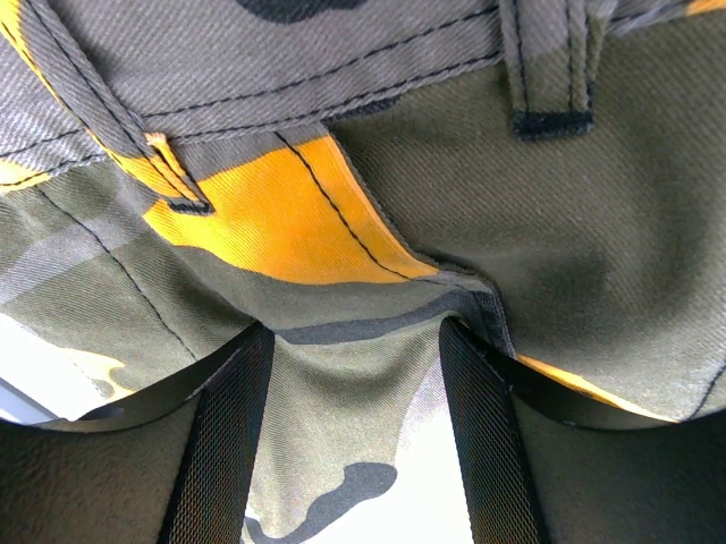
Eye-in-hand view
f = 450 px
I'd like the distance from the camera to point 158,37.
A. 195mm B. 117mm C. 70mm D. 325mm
C. 70mm
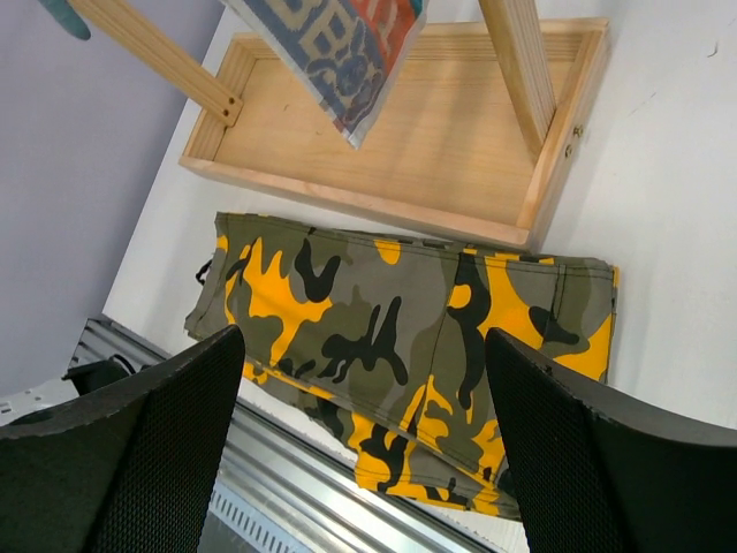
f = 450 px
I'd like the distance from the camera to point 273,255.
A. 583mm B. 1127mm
A. 583mm
